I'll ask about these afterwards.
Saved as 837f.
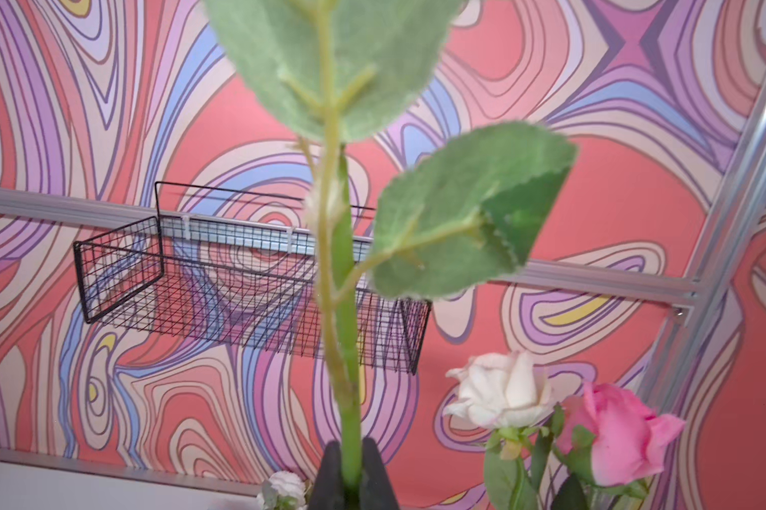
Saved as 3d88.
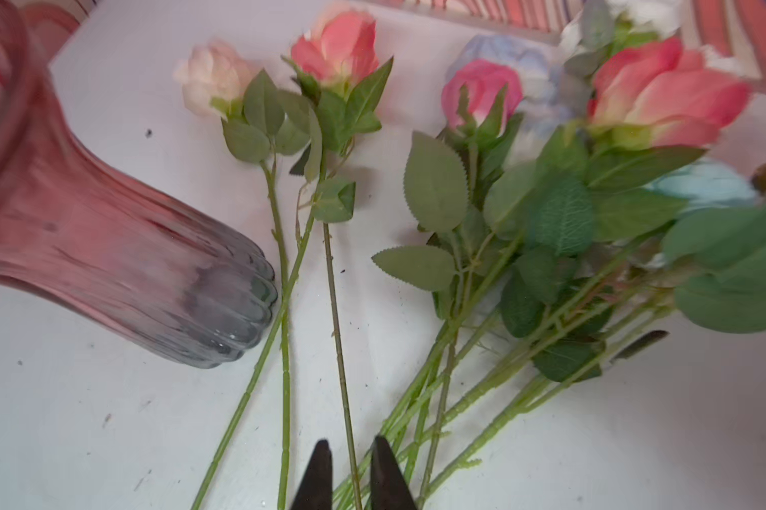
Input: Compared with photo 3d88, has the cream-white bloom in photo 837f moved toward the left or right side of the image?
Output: Right.
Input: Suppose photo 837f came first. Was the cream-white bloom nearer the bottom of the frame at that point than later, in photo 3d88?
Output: Yes.
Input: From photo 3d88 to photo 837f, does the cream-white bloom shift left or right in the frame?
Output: Right.
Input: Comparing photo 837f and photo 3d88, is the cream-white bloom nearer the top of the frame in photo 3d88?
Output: Yes.
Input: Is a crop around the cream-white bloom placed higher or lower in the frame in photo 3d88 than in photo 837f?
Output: Higher.
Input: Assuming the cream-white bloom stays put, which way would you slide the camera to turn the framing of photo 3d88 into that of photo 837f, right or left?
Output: Left.
